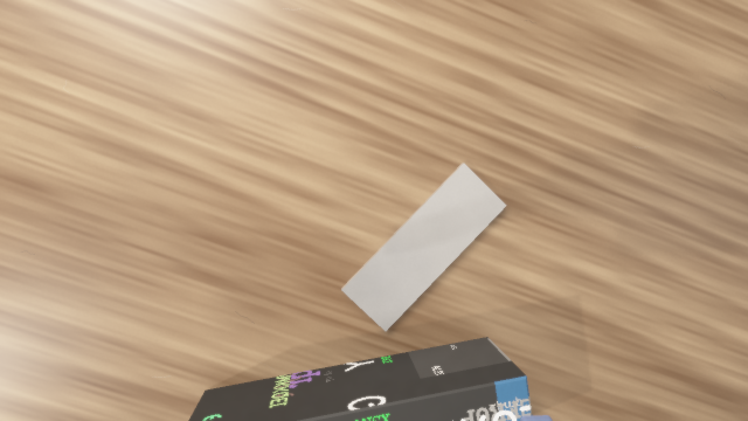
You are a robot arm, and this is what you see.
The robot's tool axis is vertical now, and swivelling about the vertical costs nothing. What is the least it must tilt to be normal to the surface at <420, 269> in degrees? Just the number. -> 0
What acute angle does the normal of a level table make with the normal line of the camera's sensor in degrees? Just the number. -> 6
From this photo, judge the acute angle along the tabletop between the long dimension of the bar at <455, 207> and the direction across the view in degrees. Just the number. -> 46
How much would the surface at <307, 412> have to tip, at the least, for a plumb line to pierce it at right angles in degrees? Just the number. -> 90
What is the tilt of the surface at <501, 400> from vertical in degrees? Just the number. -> 90
